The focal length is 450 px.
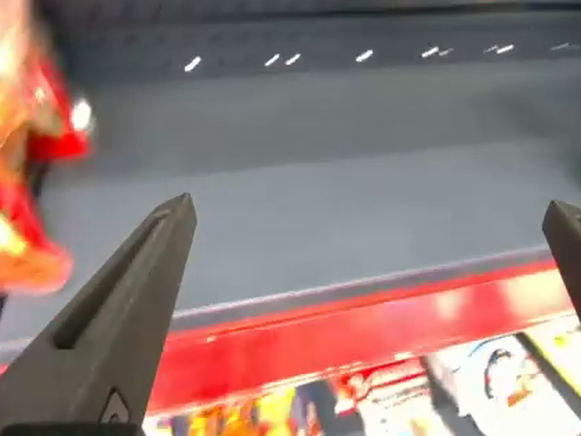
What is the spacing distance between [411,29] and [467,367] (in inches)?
16.01

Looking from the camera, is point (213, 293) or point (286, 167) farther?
point (286, 167)

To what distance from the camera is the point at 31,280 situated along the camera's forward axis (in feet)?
0.768

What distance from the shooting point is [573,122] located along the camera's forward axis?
379 millimetres

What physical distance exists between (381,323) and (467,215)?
0.311ft

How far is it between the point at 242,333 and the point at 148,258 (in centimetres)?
12.3

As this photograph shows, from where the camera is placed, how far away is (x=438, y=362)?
1.885 feet

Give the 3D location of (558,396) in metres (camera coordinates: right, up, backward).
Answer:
(0.344, -0.230, -0.547)

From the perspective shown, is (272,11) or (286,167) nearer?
(286,167)

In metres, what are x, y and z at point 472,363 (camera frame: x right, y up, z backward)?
(0.233, -0.187, -0.557)

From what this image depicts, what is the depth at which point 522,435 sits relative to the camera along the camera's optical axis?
0.517m

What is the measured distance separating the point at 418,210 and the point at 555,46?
373mm

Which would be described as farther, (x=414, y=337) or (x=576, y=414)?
(x=576, y=414)

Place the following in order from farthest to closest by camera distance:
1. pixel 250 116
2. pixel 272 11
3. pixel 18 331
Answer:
1. pixel 272 11
2. pixel 250 116
3. pixel 18 331

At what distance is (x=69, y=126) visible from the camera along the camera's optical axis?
33.2cm

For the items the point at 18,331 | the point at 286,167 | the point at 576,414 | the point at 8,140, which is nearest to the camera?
the point at 18,331

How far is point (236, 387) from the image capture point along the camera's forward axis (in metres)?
0.224

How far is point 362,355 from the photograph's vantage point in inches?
9.20

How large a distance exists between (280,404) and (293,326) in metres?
0.368

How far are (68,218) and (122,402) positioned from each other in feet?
0.708

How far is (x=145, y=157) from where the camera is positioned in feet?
1.077

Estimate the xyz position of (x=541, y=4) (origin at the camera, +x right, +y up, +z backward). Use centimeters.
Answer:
(27.5, 23.3, -48.0)

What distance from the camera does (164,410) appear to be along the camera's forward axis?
220mm
